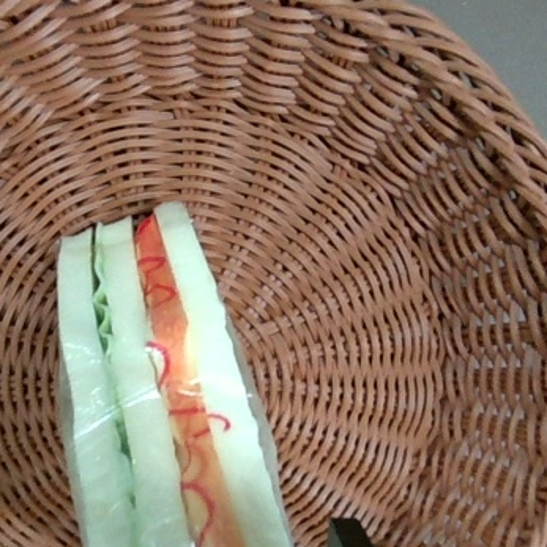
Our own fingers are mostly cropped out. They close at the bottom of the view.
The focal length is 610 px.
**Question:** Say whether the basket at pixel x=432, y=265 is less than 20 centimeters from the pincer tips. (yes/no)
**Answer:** Yes

